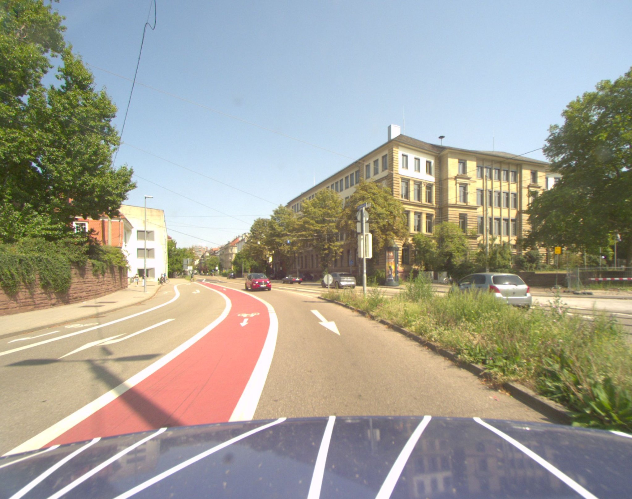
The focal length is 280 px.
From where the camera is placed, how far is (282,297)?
1943 cm

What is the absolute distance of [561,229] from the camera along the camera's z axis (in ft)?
87.5

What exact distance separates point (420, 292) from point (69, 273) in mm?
17064

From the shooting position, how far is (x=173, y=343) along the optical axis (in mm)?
7230

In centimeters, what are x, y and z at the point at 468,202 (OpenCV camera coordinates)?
(2309, -690, 4163)

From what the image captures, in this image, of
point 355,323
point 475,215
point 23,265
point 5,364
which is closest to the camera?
point 5,364

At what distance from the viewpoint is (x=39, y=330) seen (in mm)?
9560

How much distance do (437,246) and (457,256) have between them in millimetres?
9450

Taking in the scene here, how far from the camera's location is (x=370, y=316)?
9304 mm

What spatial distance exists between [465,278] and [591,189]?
1596cm

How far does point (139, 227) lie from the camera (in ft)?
177

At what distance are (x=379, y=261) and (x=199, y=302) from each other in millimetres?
28015

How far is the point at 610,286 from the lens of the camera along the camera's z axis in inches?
897

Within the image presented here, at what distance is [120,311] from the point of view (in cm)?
1494

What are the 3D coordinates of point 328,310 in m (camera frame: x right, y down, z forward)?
(0.61, 2.76, 12.51)

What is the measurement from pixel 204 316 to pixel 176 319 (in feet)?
3.37

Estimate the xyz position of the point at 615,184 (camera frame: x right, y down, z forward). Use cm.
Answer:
(2852, -618, 2561)

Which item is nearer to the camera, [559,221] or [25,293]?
[25,293]

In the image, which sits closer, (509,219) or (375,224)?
(375,224)

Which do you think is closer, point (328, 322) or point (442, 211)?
point (328, 322)

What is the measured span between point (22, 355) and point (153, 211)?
5492 centimetres

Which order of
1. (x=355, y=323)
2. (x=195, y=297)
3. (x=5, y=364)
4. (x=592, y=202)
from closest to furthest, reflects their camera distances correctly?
(x=5, y=364), (x=355, y=323), (x=195, y=297), (x=592, y=202)

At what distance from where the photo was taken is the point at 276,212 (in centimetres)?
6002
